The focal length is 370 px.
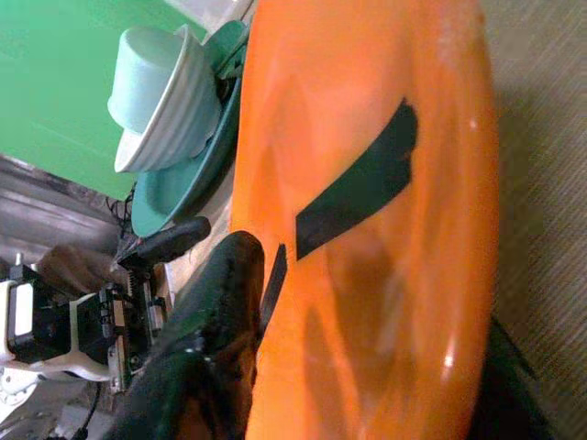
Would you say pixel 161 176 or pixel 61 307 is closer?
pixel 61 307

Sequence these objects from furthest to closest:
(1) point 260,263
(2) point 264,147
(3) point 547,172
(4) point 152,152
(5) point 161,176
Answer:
(5) point 161,176 > (4) point 152,152 > (2) point 264,147 > (3) point 547,172 > (1) point 260,263

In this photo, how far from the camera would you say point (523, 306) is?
0.106 metres

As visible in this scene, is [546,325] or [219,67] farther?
[219,67]

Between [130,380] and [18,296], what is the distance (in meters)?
0.086

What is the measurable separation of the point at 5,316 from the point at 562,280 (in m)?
0.266

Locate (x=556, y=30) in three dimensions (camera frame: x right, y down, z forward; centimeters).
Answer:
(9.3, -6.6, 13.1)

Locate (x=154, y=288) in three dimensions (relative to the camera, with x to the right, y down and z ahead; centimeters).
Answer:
(-10.8, 5.6, 28.8)

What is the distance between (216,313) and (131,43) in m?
0.335

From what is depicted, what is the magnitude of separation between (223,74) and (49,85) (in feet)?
1.173

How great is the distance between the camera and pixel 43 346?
0.214 m

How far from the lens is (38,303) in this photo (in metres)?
0.221

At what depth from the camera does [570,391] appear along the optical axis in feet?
0.303

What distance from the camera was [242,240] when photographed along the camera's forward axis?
0.090m

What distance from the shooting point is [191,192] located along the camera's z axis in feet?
0.950

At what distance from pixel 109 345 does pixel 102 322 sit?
0.016m

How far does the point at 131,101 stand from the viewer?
34.4cm

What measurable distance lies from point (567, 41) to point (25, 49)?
2.028 feet

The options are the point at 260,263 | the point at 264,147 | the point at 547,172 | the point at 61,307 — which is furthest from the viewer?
the point at 61,307

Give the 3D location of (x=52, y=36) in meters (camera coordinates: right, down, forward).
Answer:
(-0.327, -0.245, 0.502)

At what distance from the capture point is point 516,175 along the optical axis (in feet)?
0.392

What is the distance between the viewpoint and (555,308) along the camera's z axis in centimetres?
10.0
